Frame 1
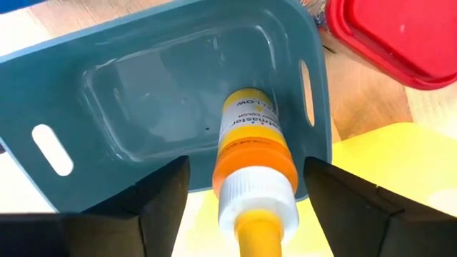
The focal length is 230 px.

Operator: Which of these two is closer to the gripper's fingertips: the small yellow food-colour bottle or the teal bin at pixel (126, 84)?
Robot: The small yellow food-colour bottle.
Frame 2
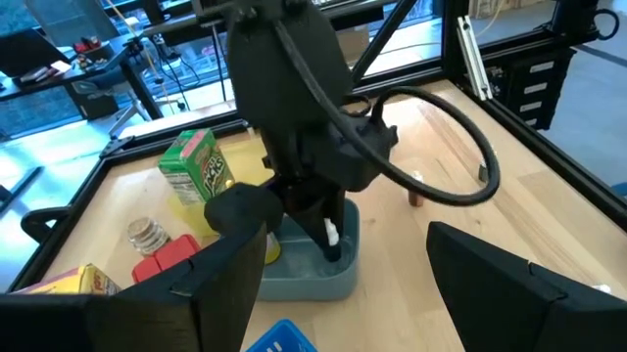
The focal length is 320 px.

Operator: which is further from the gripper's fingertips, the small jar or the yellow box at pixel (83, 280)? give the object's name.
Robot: The small jar.
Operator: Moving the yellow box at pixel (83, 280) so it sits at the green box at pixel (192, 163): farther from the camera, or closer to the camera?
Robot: Farther.
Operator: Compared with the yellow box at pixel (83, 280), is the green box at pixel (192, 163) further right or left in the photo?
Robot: Right.
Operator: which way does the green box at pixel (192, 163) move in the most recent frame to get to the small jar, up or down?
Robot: Down.
